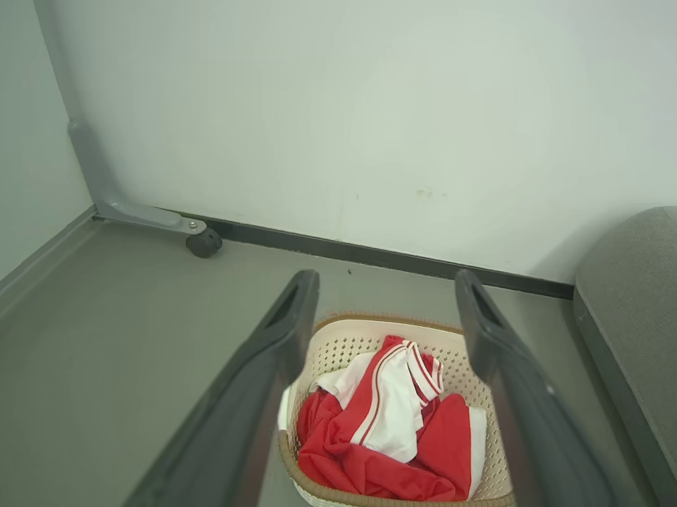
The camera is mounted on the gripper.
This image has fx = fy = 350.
Q1. Quick sanity check: the clothing at (x=382, y=430) more than 20cm out from the camera? Write 1 for yes and 0 for no.
A1. 1

Q2. Between the point at (x=431, y=98) and the point at (x=124, y=201), which is nearer the lens?
A2. The point at (x=431, y=98) is the nearer one.

Q3. Give an estimate of the distance between the basket at (x=340, y=344) and the point at (x=431, y=98).
A3. It comes to 41.5cm.

Q4. How far does the clothing at (x=382, y=430) sit from the point at (x=571, y=171)?
A4. It comes to 54.9cm.

Q5. In terms of distance to the camera, which is greater: the basket at (x=340, y=344) or the point at (x=446, y=243)?
A5. The point at (x=446, y=243) is the more distant one.

